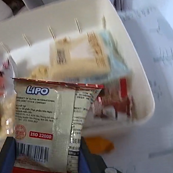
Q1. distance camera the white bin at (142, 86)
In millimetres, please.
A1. 208 mm

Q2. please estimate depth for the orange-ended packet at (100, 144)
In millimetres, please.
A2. 189 mm

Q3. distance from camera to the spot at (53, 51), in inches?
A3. 11.2 in

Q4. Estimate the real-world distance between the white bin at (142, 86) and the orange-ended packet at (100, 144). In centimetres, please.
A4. 9.2 cm

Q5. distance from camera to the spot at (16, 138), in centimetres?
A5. 10.5 cm

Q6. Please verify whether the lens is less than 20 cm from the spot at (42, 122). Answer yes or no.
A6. yes

